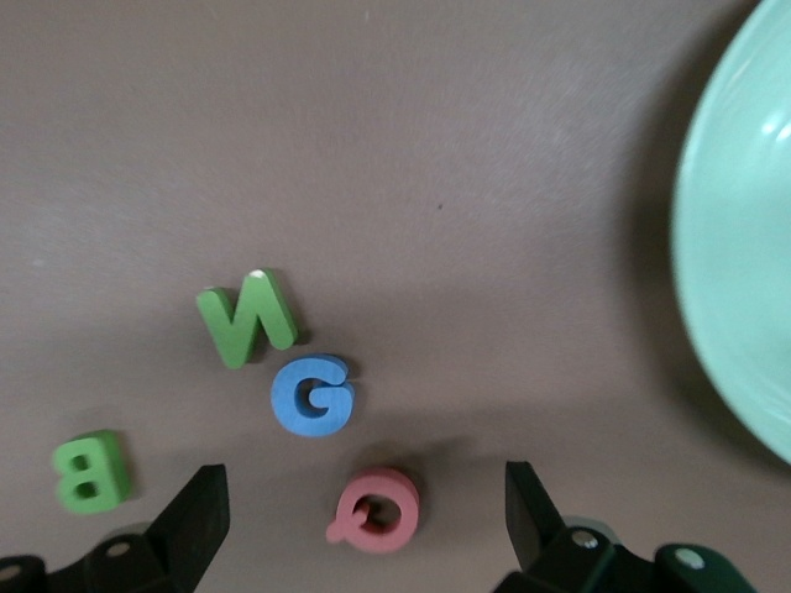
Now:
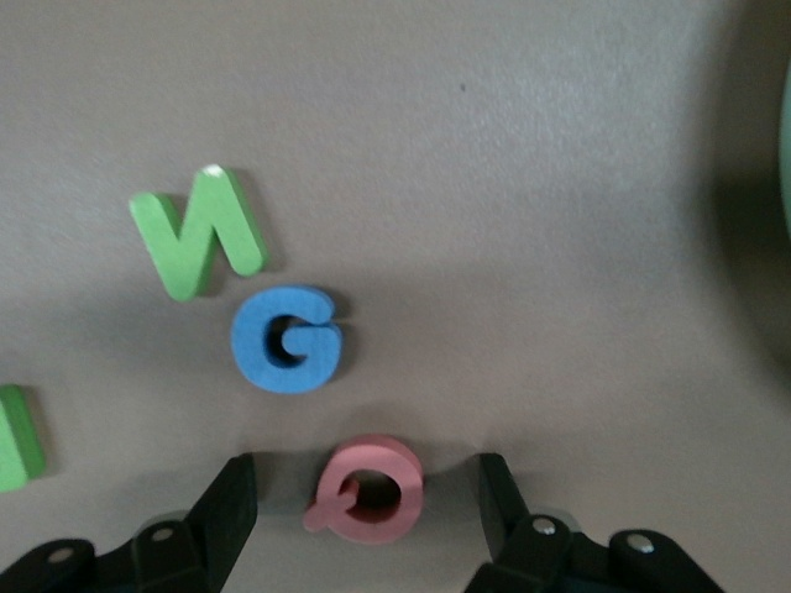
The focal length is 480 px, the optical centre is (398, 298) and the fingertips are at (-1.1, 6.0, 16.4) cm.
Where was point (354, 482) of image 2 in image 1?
[365, 504]
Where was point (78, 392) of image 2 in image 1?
[155, 435]
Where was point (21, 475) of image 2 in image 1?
[114, 498]
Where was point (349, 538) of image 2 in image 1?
[362, 547]
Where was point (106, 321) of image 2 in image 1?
[178, 383]
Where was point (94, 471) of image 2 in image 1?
[167, 495]
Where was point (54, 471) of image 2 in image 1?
[137, 495]
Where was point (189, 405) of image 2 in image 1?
[239, 445]
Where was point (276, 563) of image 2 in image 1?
[305, 567]
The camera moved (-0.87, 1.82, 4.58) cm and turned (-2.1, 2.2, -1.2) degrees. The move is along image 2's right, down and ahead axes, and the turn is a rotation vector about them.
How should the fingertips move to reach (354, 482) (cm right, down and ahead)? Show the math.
Same point in image 1: (365, 504)
Lens distortion: small
Corrected for the turn = (365, 504) rotated by (2.1, -2.2, 1.2) degrees = (343, 483)
Shift in x = 343 − 354 = -11 px
Pixels from centre = 343 − 398 = -55 px
Depth = (focal length × move right − pixels from centre × move ahead) ÷ shift = (480 × (-0.87) − (-55) × 4.58) ÷ (-11) = (-417.6 − (-251.9)) ÷ (-11) = -165.7 ÷ (-11) = 15.1 cm
Right of the camera = (x − centre x) × depth ÷ focal length = (354 − 398) × 15.1 ÷ 480 = -1.4 cm
Down from the camera = (y − centre y) × depth ÷ focal length = (482 − 298) × 15.1 ÷ 480 = 5.8 cm
Offset = (right, down, depth) − fingertips = (-1.4, 5.8, 15.1) − (-1.1, 6.0, 16.4) = (-0.3, -0.2, -1.3) cm
Would closing now pinch that exact spot? yes
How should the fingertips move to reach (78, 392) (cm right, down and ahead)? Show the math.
Same point in image 1: (155, 435)
Lens distortion: small
Corrected for the turn = (155, 435) rotated by (2.1, -2.2, 1.2) degrees = (131, 413)
Shift in x = 131 − 78 = 53 px
Pixels from centre = 131 − 398 = -267 px
Depth = (focal length × move right − pixels from centre × move ahead) ÷ shift = (480 × (-0.87) − (-267) × 4.58) ÷ 53 = (-417.6 − (-1222.86)) ÷ 53 = 805.26 ÷ 53 = 15.2 cm
Right of the camera = (x − centre x) × depth ÷ focal length = (78 − 398) × 15.2 ÷ 480 = -10.1 cm
Down from the camera = (y − centre y) × depth ÷ focal length = (392 − 298) × 15.2 ÷ 480 = 3.0 cm
Offset = (right, down, depth) − fingertips = (-10.1, 3.0, 15.2) − (-1.1, 6.0, 16.4) = (-9.0, -3.0, -1.2) cm
Would closing now pinch that exact spot? no
